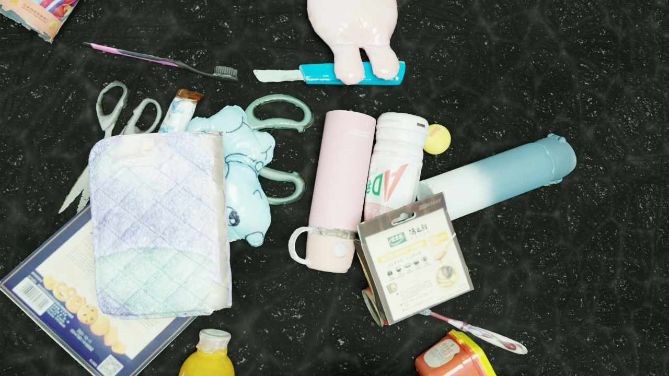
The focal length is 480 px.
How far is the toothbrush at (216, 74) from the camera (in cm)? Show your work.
Edge pixels: (84, 44), (237, 72)
Actual size across the view ~ 19.4 cm
Size in the image = sqrt((237 - 84)**2 + (72 - 44)**2) = 156 px
Distance = focal length * actual size / size in the image = 480 * 19.4 / 156 = 59.7 cm
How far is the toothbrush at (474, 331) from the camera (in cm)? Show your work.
Edge pixels: (422, 310), (527, 352)
Actual size across the view ~ 15.4 cm
Size in the image = sqrt((527 - 422)**2 + (352 - 310)**2) = 113 px
Distance = focal length * actual size / size in the image = 480 * 15.4 / 113 = 65.4 cm
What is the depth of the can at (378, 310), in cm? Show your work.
Edge pixels: (365, 275), (454, 273)
Actual size across the view ~ 11.7 cm
Size in the image = sqrt((454 - 365)**2 + (275 - 273)**2) = 89 px
Distance = focal length * actual size / size in the image = 480 * 11.7 / 89 = 63.1 cm
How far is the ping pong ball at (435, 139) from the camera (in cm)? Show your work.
Edge pixels: (441, 125), (433, 154)
Actual size across the view ~ 4.2 cm
Size in the image = sqrt((441 - 433)**2 + (154 - 125)**2) = 30 px
Distance = focal length * actual size / size in the image = 480 * 4.2 / 30 = 67.2 cm
